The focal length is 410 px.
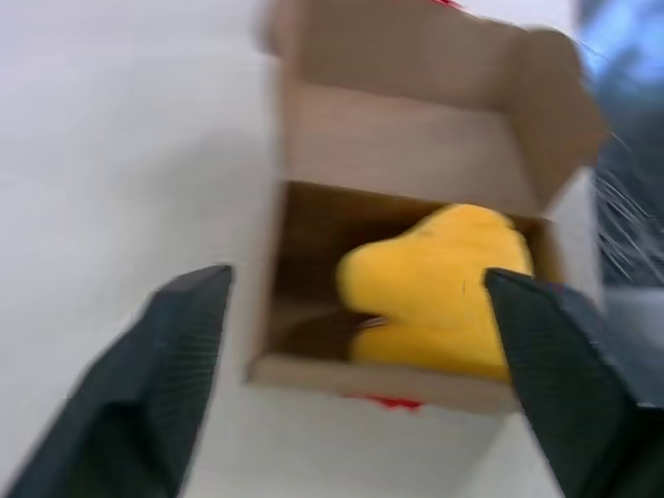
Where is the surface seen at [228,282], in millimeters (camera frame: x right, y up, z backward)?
(-26, -8, -103)

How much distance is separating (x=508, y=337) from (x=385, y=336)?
0.361ft

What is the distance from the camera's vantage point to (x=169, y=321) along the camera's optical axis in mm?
67

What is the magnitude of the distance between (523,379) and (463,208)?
0.13 m

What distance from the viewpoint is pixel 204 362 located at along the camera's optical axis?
3.14 inches

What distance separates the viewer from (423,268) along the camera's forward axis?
18.5 cm

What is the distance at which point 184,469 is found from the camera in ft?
0.23

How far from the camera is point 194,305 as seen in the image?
74mm

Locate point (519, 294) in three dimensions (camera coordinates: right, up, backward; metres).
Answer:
(0.040, -0.009, -0.086)

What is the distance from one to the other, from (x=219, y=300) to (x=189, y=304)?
2.1 centimetres

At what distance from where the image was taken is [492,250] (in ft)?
0.60

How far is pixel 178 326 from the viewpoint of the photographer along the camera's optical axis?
0.07 m

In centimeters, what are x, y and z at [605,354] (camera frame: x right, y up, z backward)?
(4.1, -1.6, -6.0)

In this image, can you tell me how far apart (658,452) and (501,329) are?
4.1 cm

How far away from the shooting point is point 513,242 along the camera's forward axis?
18.9 centimetres

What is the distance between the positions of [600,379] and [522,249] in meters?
0.14

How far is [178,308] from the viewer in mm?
70
